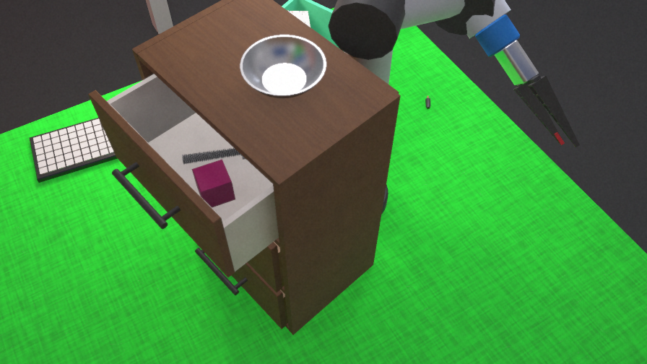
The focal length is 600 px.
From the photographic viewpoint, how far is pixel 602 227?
1258 millimetres

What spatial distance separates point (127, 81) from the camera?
2.81m

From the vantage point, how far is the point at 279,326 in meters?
1.11

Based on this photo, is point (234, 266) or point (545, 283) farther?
point (545, 283)

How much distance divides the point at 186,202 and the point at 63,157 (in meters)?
0.72

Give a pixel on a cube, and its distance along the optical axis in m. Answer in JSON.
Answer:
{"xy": [214, 183], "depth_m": 0.853}

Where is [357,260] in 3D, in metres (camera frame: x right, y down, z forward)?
(0.064, 0.146, 1.114)

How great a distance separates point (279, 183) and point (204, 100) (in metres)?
0.17

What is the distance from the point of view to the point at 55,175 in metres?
1.31

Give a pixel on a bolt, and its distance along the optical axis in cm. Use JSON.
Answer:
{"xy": [209, 155], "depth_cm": 92.0}

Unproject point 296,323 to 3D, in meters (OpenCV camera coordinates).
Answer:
(-0.049, 0.258, 1.091)

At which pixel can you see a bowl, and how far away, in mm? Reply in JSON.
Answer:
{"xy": [283, 66], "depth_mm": 830}

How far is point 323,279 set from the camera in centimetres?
104.2

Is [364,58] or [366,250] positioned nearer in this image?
[364,58]

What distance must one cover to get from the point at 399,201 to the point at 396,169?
85 mm

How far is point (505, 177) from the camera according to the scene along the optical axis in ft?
4.37

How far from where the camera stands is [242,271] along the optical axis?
1075mm

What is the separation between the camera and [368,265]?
1.18 meters

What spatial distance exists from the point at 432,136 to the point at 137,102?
2.421 ft

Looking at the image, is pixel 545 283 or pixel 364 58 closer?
pixel 364 58
